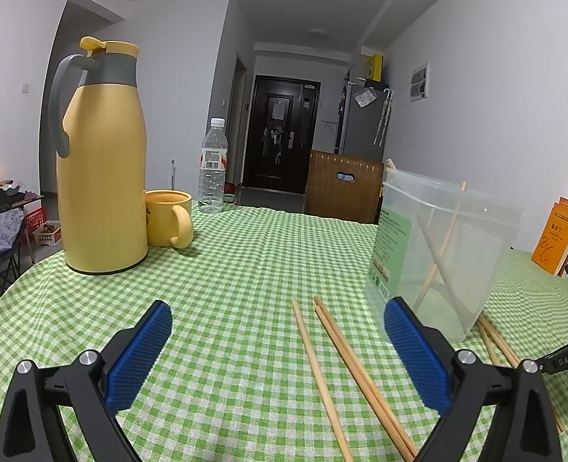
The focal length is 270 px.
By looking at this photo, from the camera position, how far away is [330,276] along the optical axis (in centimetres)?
39.9

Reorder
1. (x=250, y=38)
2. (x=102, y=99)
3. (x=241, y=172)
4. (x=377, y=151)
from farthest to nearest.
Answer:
(x=241, y=172)
(x=250, y=38)
(x=377, y=151)
(x=102, y=99)

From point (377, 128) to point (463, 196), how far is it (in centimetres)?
307.4

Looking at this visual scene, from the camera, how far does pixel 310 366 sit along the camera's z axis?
0.728ft

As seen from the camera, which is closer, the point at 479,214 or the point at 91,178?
the point at 479,214

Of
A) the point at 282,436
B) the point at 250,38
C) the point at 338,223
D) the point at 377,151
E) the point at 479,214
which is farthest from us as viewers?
the point at 250,38

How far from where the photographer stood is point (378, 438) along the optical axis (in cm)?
14.7

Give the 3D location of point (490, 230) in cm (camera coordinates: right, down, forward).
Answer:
(20.7, 0.0, 20.8)

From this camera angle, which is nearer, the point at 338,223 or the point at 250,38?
the point at 338,223

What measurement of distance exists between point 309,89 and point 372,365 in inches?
191.65

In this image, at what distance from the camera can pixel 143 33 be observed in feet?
6.863

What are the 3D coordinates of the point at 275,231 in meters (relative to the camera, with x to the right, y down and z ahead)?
(-0.018, 0.000, 0.558)

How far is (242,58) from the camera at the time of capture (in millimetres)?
3223

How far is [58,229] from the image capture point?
5.627 ft

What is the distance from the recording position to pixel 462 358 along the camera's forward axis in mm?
63

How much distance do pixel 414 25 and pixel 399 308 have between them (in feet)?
10.362

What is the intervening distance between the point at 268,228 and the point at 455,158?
1.560 m

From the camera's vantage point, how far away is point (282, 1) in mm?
2264

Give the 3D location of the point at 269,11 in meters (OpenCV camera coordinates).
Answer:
(-0.158, -2.834, 2.560)

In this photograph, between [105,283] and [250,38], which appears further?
[250,38]

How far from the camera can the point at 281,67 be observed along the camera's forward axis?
414.9cm

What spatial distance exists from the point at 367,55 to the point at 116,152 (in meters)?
3.943

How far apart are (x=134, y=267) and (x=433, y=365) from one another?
37.1 centimetres
